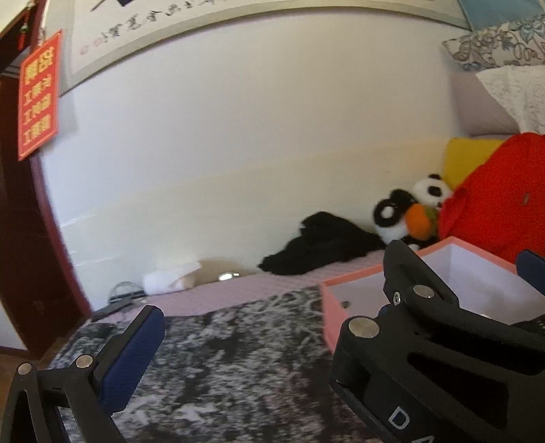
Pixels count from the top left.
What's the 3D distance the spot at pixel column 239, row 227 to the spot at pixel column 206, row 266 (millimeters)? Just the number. 174
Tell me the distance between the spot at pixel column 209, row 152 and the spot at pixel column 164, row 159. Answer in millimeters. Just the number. 143
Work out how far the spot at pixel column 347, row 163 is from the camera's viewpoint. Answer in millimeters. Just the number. 663
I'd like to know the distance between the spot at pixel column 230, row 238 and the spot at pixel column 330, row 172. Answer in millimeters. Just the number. 374
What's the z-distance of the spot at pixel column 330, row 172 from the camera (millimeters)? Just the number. 669
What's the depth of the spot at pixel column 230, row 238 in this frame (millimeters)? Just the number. 704
